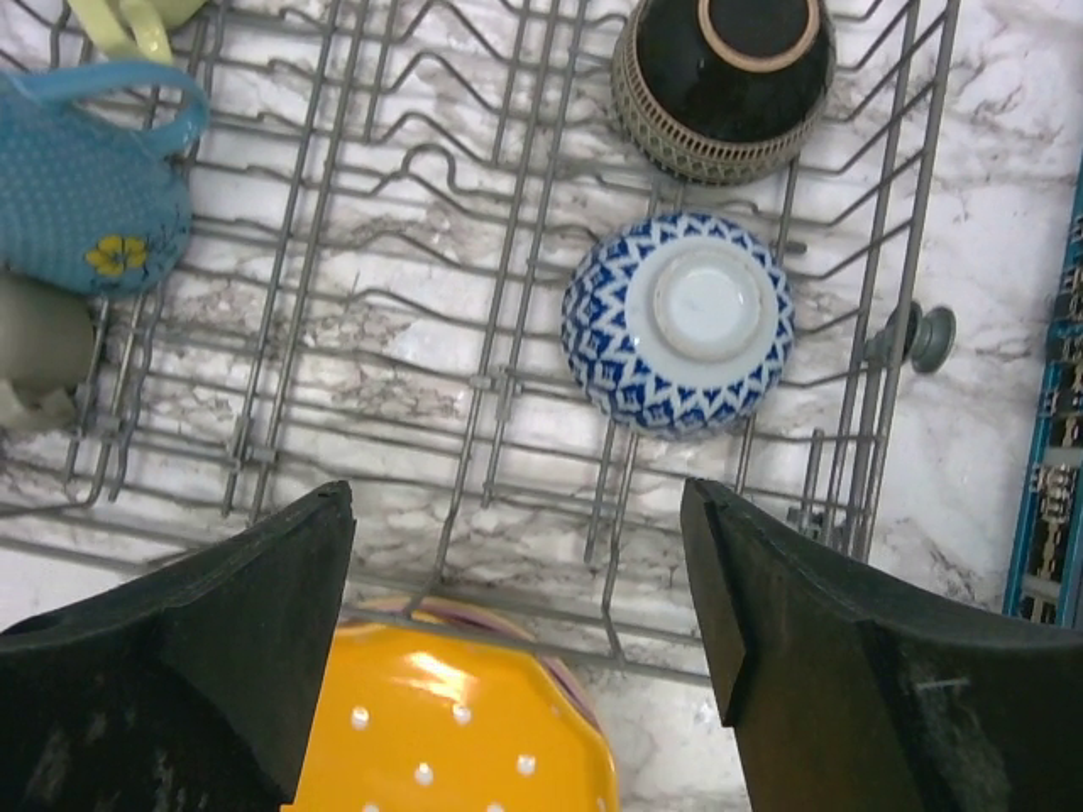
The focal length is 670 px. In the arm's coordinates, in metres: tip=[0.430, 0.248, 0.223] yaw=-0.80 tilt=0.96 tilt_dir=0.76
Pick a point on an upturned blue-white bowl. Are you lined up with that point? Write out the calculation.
Upturned blue-white bowl: at (681, 320)
Going straight down, the gripper lands at: (531, 481)
Offset right in the picture ≈ 0.065 m
Offset up in the picture ≈ 0.069 m
Picture right, in the arm's axes = (cos(yaw), sin(yaw)) = (cos(-0.80), sin(-0.80)) = (0.697, -0.717)
Picture up, in the arm's axes = (-sin(yaw), cos(yaw)) = (0.717, 0.697)
Move = offset right × picture right + offset up × picture up = 0.065 × (0.697, -0.717) + 0.069 × (0.717, 0.697) = (0.095, 0.001) m
Target = tip + move = (0.430, 0.248) + (0.095, 0.001) = (0.525, 0.249) m
Length of the move = √(0.095² + 0.001²) = 0.095 m
Lined up (within 0.02 m)? 0.095 ≥ 0.02, so no
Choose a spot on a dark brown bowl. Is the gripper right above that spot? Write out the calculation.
Dark brown bowl: at (725, 76)
Going straight down, the gripper lands at: (531, 481)
Offset right in the picture ≈ 0.090 m
Offset up in the picture ≈ 0.180 m
Picture right, in the arm's axes = (cos(yaw), sin(yaw)) = (cos(-0.80), sin(-0.80)) = (0.697, -0.717)
Picture up, in the arm's axes = (-sin(yaw), cos(yaw)) = (0.717, 0.697)
Move = offset right × picture right + offset up × picture up = 0.090 × (0.697, -0.717) + 0.180 × (0.717, 0.697) = (0.192, 0.061) m
Target = tip + move = (0.430, 0.248) + (0.192, 0.061) = (0.622, 0.309) m
Length of the move = √(0.192² + 0.061²) = 0.201 m
Lined up (within 0.02 m)? 0.201 ≥ 0.02, so no
